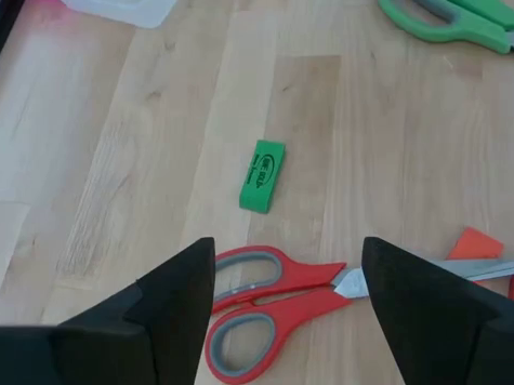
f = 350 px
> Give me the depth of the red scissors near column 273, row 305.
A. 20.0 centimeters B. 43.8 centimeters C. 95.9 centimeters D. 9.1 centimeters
A
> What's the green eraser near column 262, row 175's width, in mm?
20 millimeters.
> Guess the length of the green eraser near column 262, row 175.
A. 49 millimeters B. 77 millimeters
A
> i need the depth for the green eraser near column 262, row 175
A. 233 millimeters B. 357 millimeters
A
